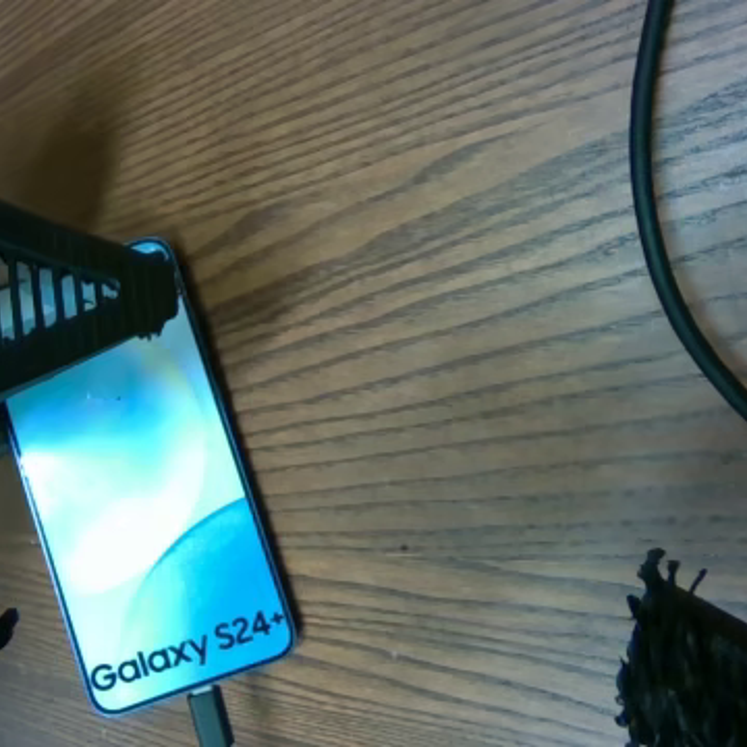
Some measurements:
**Question:** How much more forward travel do the fingers need to be level with the phone at (123,436)?
(A) 0.085 metres (B) 0.130 metres (C) 0.303 metres (D) 0.198 metres
**Answer:** B

**Question:** So if I just push forward from here, do I pass within 0.048 metres of the phone at (123,436)?
(A) Yes (B) No
**Answer:** B

